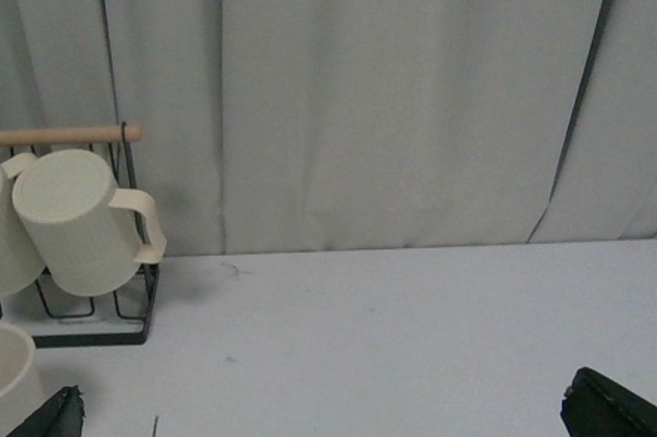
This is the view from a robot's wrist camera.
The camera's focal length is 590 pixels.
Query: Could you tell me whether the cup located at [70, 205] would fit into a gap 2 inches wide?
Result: No.
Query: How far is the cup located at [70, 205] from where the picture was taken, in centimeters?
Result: 42 centimeters, roughly.
